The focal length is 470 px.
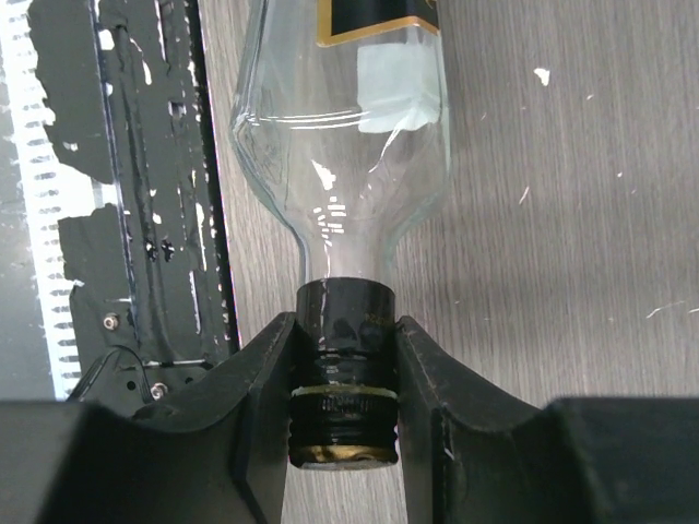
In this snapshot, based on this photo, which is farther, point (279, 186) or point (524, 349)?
point (524, 349)

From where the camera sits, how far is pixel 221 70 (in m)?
0.282

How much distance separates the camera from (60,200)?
301mm

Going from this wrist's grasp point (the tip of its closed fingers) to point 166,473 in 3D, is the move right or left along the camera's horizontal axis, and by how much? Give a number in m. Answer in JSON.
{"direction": "left", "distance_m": 0.018}

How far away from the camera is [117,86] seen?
0.291 m

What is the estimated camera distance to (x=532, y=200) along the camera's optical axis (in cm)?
26.1

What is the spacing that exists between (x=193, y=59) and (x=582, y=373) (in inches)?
11.50

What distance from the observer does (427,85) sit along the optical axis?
5.70 inches

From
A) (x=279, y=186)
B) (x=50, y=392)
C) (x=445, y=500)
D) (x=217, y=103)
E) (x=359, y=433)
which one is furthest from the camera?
(x=50, y=392)

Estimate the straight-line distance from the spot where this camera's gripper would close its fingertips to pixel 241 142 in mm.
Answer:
67

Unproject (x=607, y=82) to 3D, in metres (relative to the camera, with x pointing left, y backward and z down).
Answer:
(-0.138, -0.250, -0.096)

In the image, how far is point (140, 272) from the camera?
11.74 inches

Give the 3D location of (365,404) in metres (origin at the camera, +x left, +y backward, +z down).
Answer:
(-0.004, -0.121, 0.037)

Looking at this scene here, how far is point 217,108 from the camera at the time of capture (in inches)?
11.20

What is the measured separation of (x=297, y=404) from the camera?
12.4 cm

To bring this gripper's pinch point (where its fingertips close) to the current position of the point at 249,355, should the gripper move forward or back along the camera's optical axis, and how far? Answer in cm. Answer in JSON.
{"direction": "back", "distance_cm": 4.2}

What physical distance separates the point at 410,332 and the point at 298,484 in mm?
216

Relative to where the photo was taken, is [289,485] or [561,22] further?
[289,485]

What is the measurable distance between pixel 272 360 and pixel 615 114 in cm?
23.9

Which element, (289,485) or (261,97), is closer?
(261,97)

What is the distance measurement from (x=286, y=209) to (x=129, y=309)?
200mm

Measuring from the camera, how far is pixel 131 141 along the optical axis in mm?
293

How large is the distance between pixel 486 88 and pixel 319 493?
0.261 metres

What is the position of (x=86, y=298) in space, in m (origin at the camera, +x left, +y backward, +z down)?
(0.169, -0.303, 0.024)

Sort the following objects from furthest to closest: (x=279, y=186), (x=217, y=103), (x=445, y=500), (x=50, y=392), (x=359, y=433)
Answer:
(x=50, y=392)
(x=217, y=103)
(x=279, y=186)
(x=359, y=433)
(x=445, y=500)

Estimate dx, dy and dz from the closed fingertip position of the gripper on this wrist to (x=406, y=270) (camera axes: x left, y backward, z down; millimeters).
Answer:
(-35, -125, -15)

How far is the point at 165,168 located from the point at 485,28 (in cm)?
20.3
